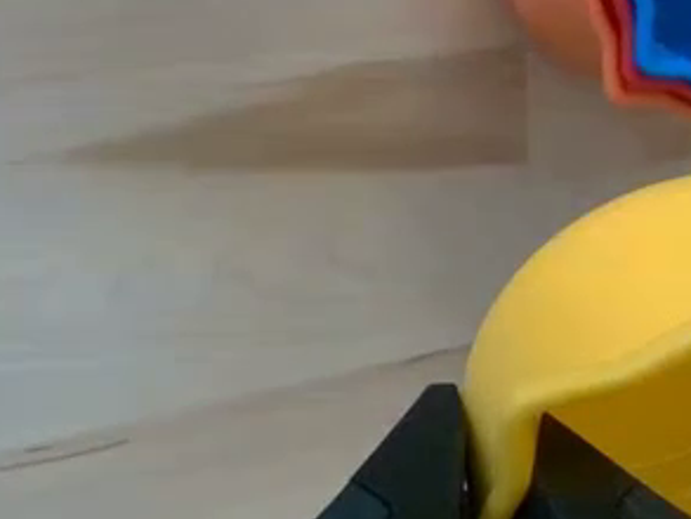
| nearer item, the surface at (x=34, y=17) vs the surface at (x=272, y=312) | surface at (x=34, y=17) |
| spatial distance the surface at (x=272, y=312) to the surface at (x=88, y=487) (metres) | 0.069 |
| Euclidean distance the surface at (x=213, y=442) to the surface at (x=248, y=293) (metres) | 0.045 |
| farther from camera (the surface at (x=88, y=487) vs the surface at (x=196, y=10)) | surface at (x=88, y=487) |
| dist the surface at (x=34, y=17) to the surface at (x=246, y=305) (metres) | 0.082 |
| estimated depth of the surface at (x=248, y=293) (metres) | 0.202 |
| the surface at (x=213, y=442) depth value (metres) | 0.213 |
